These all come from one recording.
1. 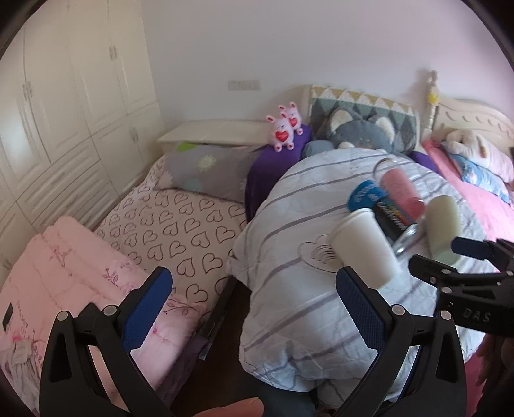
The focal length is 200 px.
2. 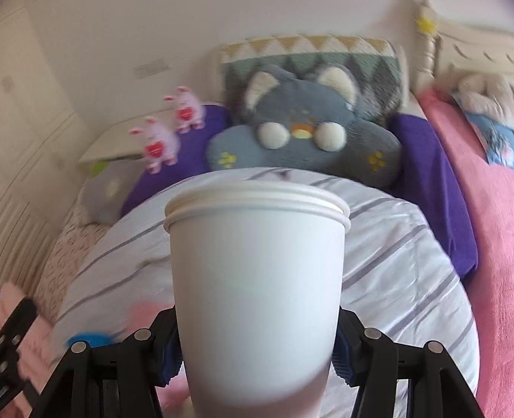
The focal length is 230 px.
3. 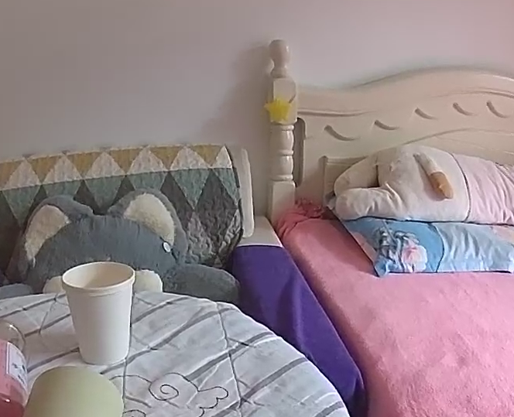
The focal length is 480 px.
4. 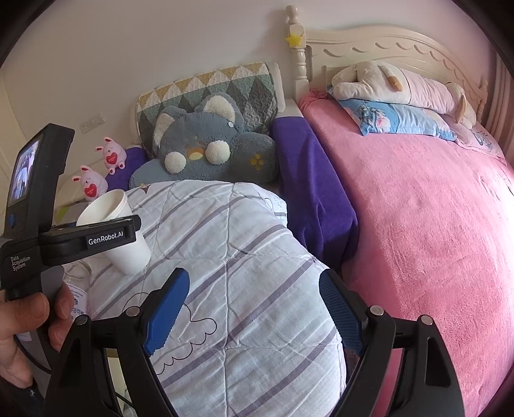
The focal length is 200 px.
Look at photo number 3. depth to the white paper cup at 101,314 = 17.3 inches.
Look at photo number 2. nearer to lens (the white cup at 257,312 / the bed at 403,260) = The white cup.
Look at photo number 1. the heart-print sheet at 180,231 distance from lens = 35.7 inches.
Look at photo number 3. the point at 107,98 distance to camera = 52.2 inches.
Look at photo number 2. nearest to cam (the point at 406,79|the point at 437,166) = The point at 437,166.
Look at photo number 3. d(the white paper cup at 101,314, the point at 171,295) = 7.0 inches.
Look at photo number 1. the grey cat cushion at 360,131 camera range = 33.2 inches.
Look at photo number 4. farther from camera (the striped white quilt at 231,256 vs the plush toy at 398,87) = The plush toy.
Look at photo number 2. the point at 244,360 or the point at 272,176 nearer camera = The point at 244,360.
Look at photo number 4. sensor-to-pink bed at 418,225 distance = 13.8 inches.
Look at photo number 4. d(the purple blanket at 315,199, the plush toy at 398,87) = 28.1 inches.
